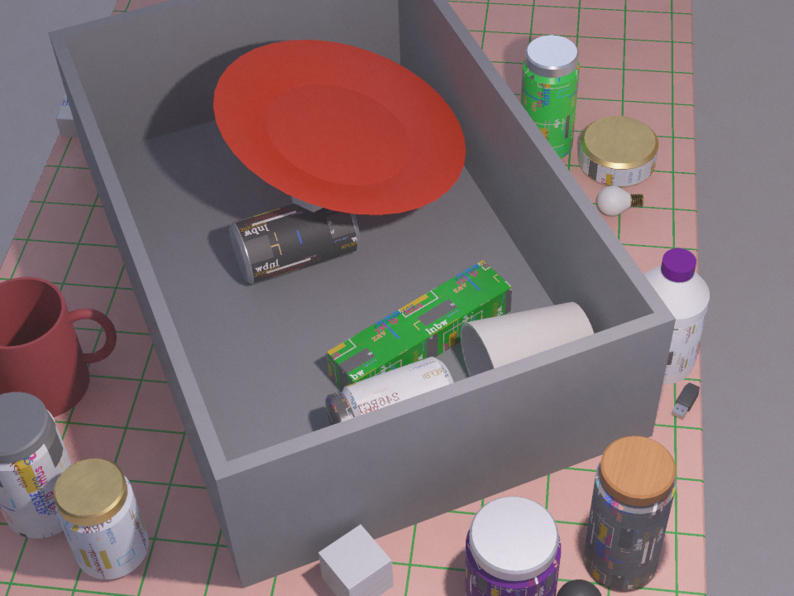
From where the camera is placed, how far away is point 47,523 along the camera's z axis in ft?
3.767

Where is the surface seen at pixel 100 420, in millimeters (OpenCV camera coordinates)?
(-283, 116, 1252)

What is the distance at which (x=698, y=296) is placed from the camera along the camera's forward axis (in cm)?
118.6

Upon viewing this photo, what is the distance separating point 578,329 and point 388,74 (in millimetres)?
384

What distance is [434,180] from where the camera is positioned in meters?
1.317

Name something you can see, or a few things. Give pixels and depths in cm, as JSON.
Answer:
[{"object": "can", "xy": [291, 240], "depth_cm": 131.7}, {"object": "jar", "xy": [101, 518], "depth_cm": 106.8}]

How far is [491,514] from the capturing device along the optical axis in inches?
41.76

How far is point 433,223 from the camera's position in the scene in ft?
4.604

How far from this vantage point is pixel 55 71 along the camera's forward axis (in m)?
2.905

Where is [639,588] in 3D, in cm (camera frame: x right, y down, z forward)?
(20.7, 24.7, 111.8)

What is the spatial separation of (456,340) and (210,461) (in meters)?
0.353

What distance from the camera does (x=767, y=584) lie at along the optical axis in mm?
2035

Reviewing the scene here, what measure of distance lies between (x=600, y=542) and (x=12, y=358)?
0.544 metres

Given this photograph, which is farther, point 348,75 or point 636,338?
point 348,75

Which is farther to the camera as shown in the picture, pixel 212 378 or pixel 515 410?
pixel 212 378

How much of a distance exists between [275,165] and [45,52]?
185.4 centimetres

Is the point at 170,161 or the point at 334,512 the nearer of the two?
the point at 334,512

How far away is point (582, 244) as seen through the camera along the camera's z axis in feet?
3.936
